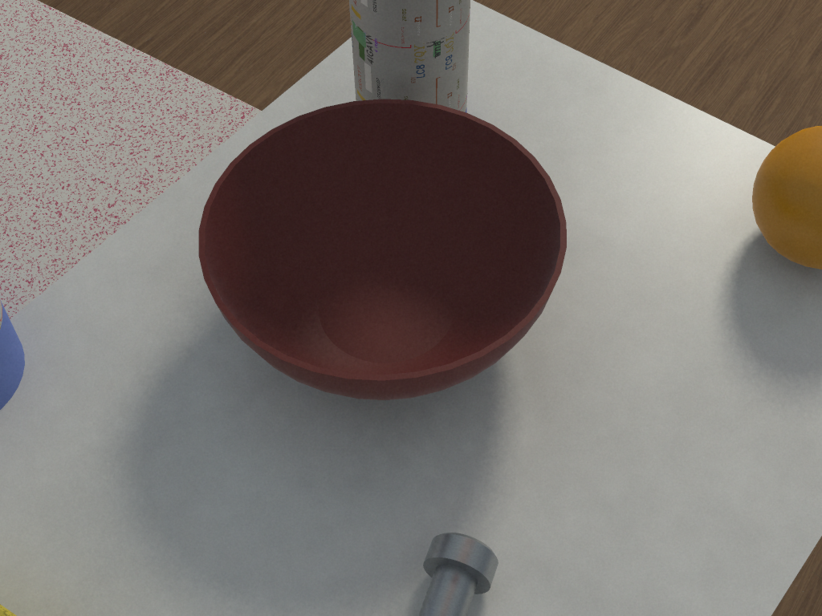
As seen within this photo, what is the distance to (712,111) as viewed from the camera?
1.735m

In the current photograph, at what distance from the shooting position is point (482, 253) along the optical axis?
633 mm

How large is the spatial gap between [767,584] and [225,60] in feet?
4.734

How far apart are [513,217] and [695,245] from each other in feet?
0.355

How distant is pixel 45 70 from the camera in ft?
2.445

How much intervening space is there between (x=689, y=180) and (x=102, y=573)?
0.382m

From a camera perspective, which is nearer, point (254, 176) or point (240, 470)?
point (240, 470)

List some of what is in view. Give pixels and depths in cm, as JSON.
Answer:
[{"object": "bowl", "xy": [383, 247], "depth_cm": 64.8}]

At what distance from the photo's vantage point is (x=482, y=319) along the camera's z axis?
0.613m

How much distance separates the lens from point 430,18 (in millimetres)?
614

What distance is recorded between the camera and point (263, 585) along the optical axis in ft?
1.763

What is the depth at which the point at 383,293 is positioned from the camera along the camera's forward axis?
631 millimetres

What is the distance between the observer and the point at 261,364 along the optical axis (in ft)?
2.000

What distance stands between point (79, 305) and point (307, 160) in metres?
0.144

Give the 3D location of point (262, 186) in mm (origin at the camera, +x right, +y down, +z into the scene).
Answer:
(-77, -63, 621)

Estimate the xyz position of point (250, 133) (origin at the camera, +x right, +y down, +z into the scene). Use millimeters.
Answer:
(-95, -104, 709)

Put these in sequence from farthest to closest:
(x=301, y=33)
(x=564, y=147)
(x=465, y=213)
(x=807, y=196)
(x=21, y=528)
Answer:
1. (x=301, y=33)
2. (x=564, y=147)
3. (x=465, y=213)
4. (x=807, y=196)
5. (x=21, y=528)

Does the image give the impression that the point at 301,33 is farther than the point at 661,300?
Yes
